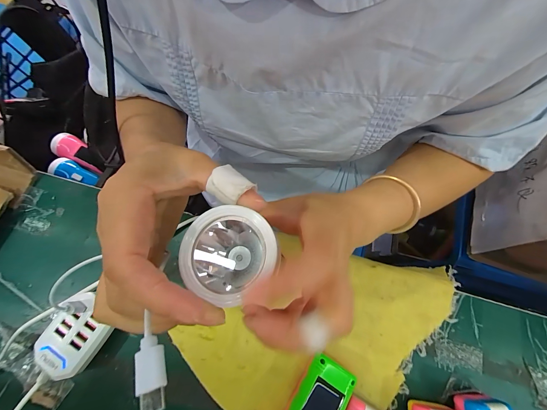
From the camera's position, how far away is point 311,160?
338 mm

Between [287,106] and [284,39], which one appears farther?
[287,106]

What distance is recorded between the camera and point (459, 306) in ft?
0.898

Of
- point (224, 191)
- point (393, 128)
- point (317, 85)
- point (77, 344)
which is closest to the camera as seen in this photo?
point (224, 191)

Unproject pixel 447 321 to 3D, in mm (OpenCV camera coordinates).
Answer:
(186, 125, 269)

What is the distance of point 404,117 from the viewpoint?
0.665 feet

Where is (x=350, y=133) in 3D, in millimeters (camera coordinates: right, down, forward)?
(70, -66, 229)

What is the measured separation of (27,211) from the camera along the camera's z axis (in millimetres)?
307

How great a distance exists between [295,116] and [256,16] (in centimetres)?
8.4

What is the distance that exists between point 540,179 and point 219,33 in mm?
471

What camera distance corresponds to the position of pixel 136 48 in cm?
21.8

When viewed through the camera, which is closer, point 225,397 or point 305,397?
point 305,397

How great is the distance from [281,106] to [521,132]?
0.692 ft

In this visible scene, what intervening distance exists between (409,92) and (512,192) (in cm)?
36.2

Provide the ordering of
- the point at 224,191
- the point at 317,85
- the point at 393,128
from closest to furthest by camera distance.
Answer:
the point at 224,191, the point at 317,85, the point at 393,128

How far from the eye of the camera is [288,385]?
0.248m

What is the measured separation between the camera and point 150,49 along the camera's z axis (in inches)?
8.54

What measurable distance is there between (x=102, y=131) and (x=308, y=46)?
1.491 ft

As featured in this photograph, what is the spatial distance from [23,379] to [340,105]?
40.0 cm

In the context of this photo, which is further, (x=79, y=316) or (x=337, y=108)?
(x=79, y=316)

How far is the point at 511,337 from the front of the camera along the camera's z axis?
26.8 centimetres

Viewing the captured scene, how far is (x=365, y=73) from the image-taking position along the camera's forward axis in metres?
0.176

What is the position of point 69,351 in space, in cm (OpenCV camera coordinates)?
(-19.4, 13.9, 23.8)
